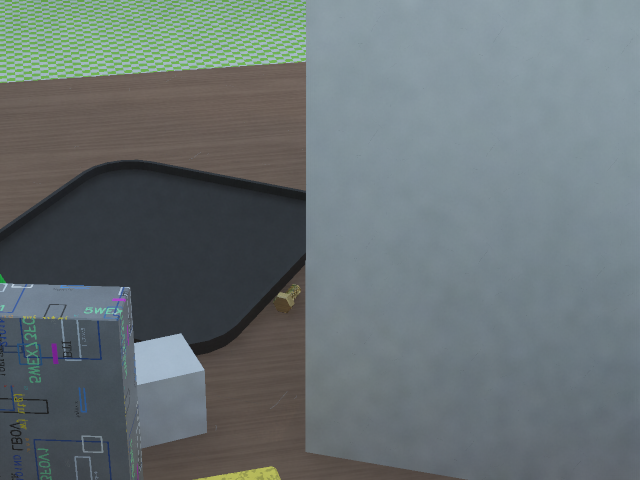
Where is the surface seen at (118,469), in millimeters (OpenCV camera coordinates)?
(-126, 143, 830)

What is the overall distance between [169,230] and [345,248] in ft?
1.37

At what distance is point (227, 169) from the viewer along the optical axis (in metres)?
1.38

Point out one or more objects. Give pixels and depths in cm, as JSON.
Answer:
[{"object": "cube", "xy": [169, 390], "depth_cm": 94.2}]

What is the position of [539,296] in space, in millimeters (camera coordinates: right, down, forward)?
(139, 36, 845)

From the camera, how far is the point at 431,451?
0.92 meters

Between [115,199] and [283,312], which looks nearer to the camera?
[283,312]

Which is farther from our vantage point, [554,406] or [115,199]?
[115,199]

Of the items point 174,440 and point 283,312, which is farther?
point 283,312

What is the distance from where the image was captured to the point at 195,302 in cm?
113.3

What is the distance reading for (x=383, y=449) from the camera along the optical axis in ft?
3.06

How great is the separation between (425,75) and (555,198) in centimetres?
11.0

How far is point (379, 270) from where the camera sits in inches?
34.17

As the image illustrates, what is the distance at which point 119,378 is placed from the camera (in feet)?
2.62

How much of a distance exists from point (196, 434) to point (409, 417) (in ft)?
0.53

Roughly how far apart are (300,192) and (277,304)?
8.41 inches

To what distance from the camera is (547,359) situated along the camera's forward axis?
0.86 meters

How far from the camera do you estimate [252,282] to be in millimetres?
1165
